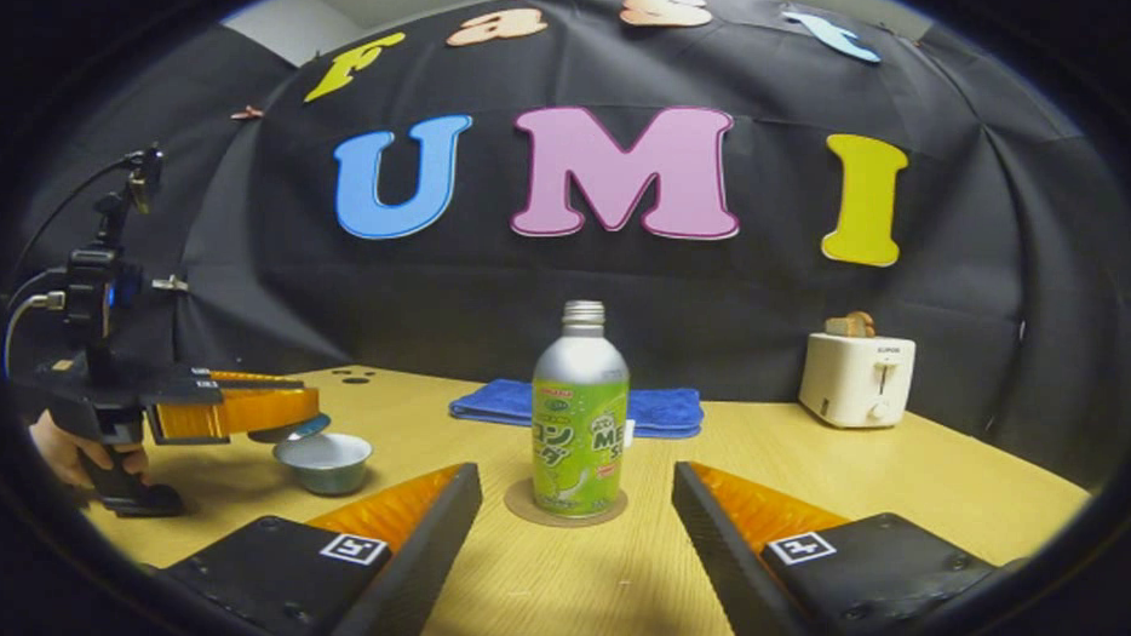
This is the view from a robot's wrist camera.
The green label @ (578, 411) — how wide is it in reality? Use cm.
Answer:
around 6.2 centimeters
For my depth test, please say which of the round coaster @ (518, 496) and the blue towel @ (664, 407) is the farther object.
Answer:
the blue towel
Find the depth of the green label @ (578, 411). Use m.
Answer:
around 0.239 meters
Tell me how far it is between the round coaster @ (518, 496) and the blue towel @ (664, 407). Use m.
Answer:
around 0.272 meters
